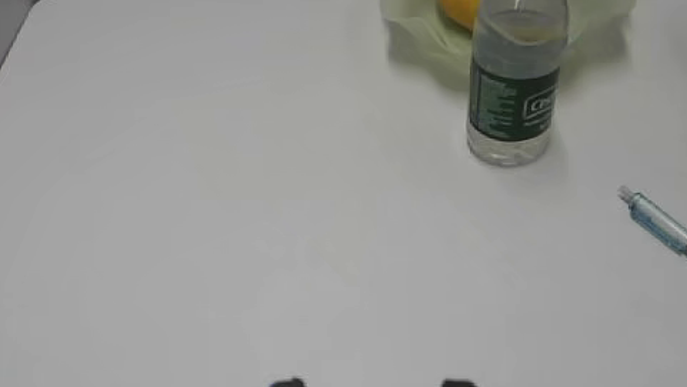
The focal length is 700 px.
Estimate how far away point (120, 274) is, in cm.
45.5
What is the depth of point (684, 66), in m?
0.57
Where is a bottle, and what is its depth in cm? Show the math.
Pixel: (520, 24)
Edge pixels: (472, 41), (565, 47)
Span in pixels = √((565 - 472)² + (47 - 41)²) = 93 px
Real span ≈ 5.7 cm
Distance = focal length × real span / span in pixels = 700 × 5.7 / 93 = 42.9 cm
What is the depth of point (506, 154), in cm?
49.2
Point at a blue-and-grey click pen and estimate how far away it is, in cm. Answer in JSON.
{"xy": [647, 214], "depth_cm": 45.6}
